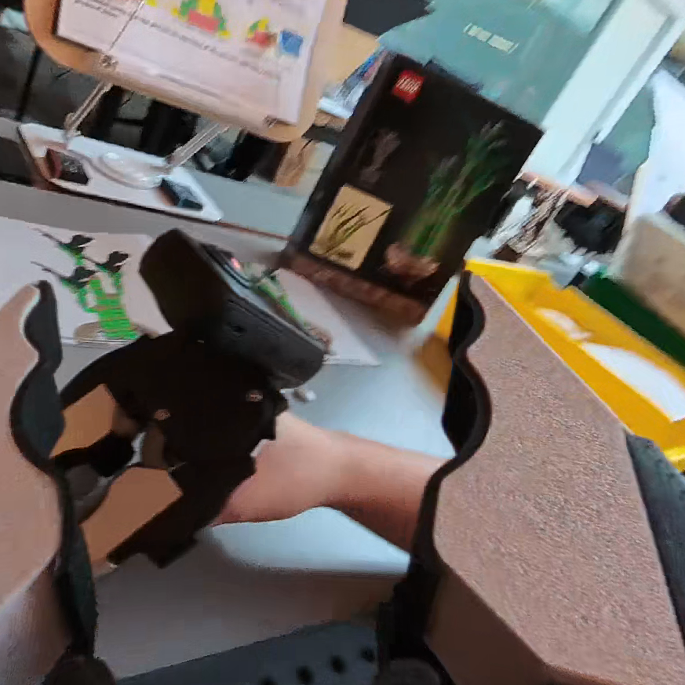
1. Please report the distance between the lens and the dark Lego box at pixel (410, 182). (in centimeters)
Approximately 72.0 centimeters
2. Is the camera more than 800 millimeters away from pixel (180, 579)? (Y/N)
N
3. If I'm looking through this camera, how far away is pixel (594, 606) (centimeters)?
Approximately 7.1 centimeters
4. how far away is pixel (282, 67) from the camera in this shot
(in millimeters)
Approximately 699 millimeters
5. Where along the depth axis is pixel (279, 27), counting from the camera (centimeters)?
Approximately 68.2 centimeters
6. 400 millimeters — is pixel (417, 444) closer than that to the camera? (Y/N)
N
